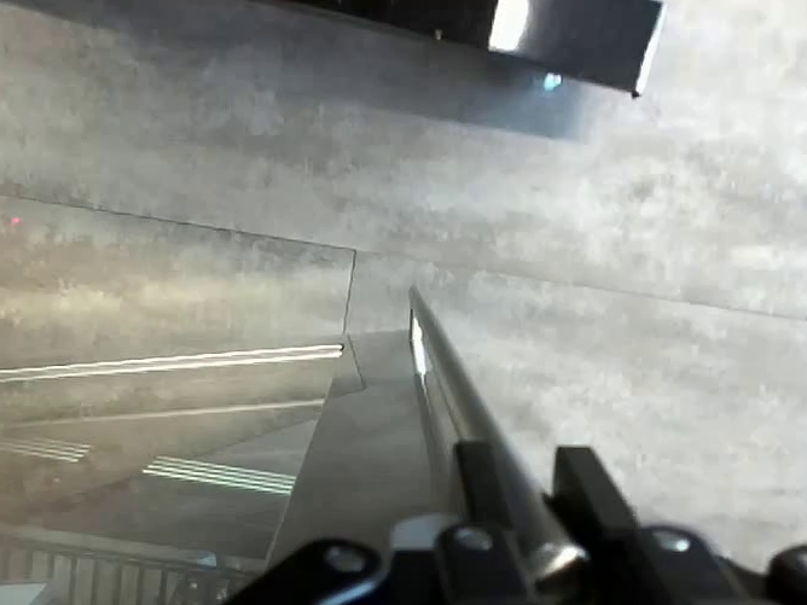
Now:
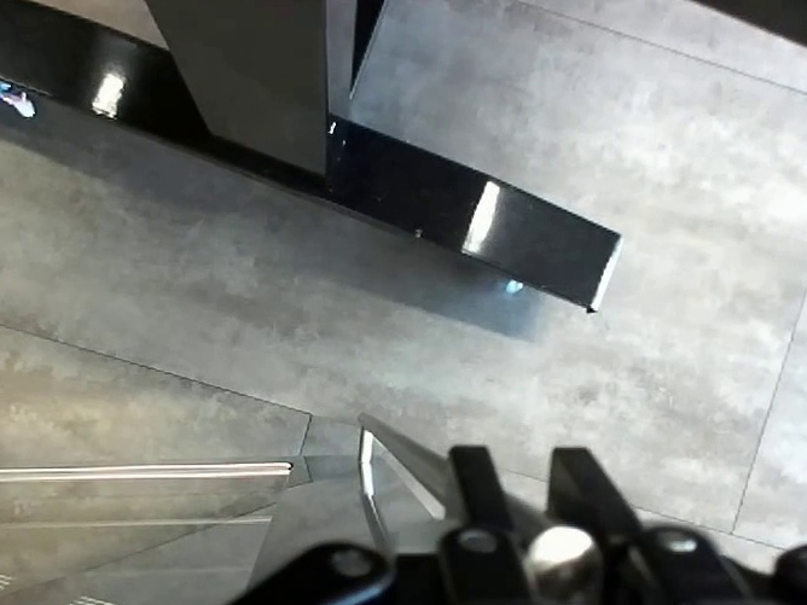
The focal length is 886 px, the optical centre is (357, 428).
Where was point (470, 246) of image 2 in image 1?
[498, 42]
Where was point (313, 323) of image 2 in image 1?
[345, 152]
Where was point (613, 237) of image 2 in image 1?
[655, 6]
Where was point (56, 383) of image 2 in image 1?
[98, 251]
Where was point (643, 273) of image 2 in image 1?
[694, 45]
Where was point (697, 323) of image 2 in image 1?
[758, 93]
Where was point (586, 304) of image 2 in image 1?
[630, 89]
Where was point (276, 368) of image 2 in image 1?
[313, 207]
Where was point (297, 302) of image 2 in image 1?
[325, 133]
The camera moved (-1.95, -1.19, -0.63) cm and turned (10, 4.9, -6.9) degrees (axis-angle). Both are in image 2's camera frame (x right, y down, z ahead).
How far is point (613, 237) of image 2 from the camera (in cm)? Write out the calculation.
Match in image 1: (655, 6)
Lens distortion: small
With the camera's turn undone = (655, 6) rotated by (-10, -4.9, 6.9) degrees = (593, 221)
Parallax in x = 593 − 613 = -20 px
Pixels from centre = 593 − 357 = 236 px
Depth = (focal length × move right − pixels from centre × move ahead) ÷ parallax = (886 × (-1.95) − 236 × (-0.63)) ÷ (-20) = (-1727.7 − (-148.68)) ÷ (-20) = -1579.02 ÷ (-20) = 79.0 cm
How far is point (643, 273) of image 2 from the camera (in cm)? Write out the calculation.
Match in image 1: (694, 45)
Lens distortion: small
With the camera's turn undone = (694, 45) rotated by (-10, -4.9, 6.9) degrees = (626, 260)
Parallax in x = 626 − 643 = -17 px
Pixels from centre = 626 − 357 = 269 px
Depth = (focal length × move right − pixels from centre × move ahead) ÷ parallax = (886 × (-1.95) − 269 × (-0.63)) ÷ (-17) = (-1727.7 − (-169.47)) ÷ (-17) = -1558.23 ÷ (-17) = 91.7 cm
